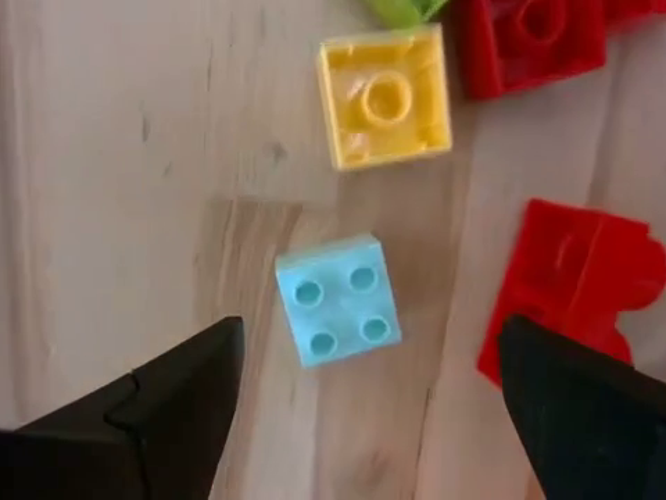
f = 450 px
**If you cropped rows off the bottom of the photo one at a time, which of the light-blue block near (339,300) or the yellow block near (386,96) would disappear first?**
The light-blue block.

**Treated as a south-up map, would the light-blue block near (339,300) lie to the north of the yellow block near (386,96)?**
Yes.

